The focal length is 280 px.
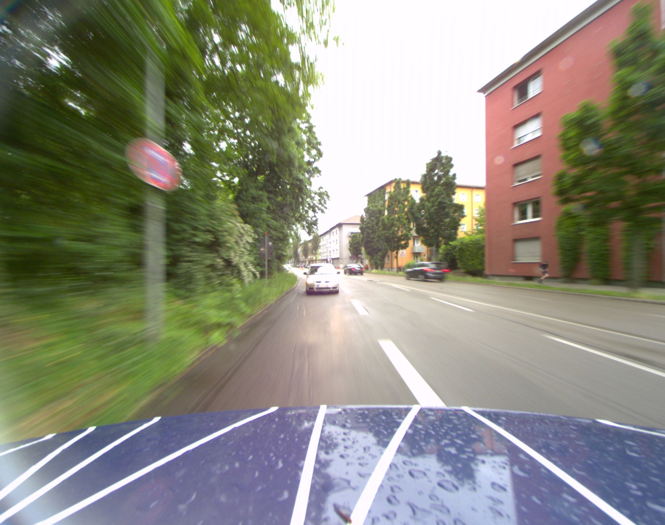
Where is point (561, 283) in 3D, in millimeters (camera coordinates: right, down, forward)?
(13935, 1308, 17396)

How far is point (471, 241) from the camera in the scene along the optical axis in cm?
2460

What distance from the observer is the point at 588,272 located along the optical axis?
15984 mm

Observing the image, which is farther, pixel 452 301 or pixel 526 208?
pixel 526 208

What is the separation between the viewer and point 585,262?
1623 centimetres

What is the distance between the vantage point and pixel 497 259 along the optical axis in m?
21.7

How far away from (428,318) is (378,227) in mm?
38000

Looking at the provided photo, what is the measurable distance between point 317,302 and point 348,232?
69.0 meters

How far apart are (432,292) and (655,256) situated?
33.9 ft

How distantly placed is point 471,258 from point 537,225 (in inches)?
240

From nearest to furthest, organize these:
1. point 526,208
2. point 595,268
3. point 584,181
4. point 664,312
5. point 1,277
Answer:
point 1,277 → point 664,312 → point 584,181 → point 595,268 → point 526,208

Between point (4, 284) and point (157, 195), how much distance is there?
226 cm

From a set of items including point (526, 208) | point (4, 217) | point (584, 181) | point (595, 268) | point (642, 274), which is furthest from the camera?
point (526, 208)

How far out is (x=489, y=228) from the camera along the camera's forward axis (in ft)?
73.3

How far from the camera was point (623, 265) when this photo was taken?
47.6 feet

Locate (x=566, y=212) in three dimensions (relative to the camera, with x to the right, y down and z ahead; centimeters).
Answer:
(1395, -299, 1709)

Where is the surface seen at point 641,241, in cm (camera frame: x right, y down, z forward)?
(1196, -80, 1116)

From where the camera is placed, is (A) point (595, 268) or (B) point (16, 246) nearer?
(B) point (16, 246)

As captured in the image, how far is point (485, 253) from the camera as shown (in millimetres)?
22814

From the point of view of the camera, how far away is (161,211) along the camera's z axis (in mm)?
6940

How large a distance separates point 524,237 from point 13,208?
23.8m

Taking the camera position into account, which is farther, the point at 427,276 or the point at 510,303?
the point at 427,276

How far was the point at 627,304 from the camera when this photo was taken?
10355mm
